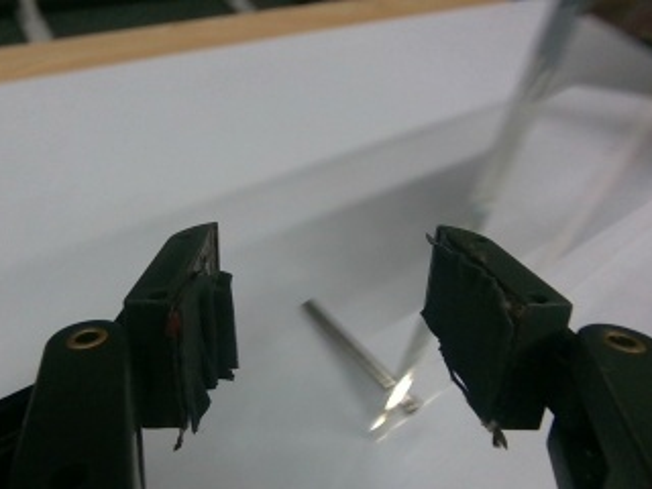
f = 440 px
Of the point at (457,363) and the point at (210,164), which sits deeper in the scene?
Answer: the point at (210,164)
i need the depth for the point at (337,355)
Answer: 207 millimeters
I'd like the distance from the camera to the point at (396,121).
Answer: 341 millimeters
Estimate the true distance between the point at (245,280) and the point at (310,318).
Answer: 38 millimeters
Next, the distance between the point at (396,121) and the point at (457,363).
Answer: 279 millimeters
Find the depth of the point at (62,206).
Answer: 224 millimeters
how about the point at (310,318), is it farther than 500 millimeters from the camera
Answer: nope
